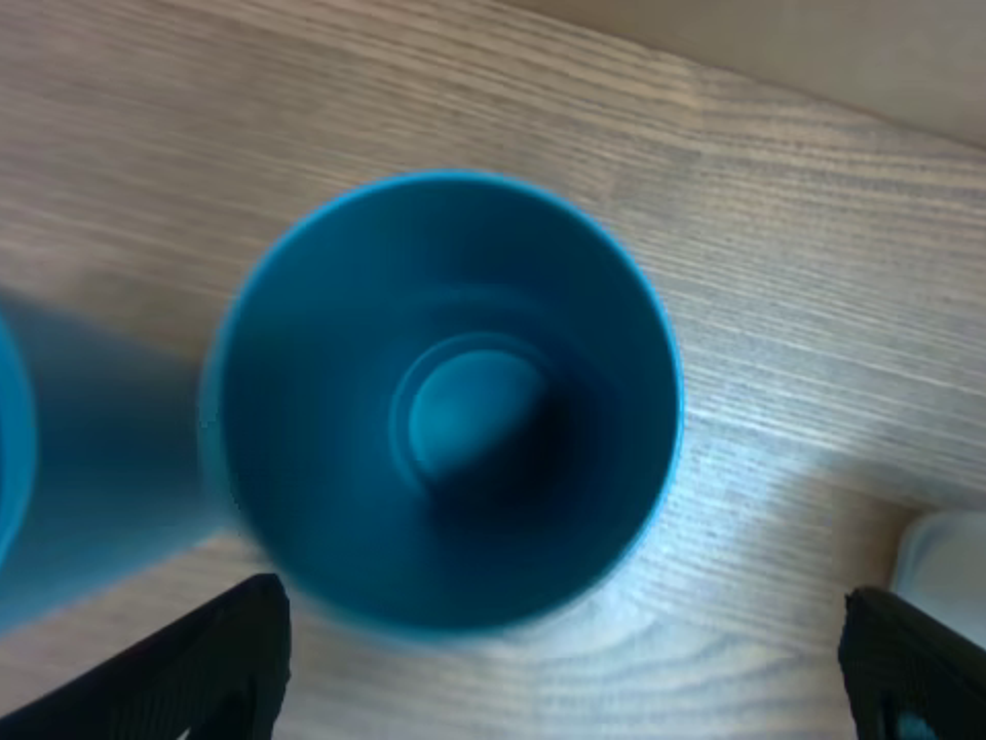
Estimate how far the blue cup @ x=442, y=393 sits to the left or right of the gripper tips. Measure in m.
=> left: 0.05 m
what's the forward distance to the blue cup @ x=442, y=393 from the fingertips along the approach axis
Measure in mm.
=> 156 mm
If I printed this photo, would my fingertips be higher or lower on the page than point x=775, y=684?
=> higher
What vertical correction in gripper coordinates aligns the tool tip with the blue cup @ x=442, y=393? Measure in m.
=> down: 0.05 m
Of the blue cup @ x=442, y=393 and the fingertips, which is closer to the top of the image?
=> the blue cup @ x=442, y=393
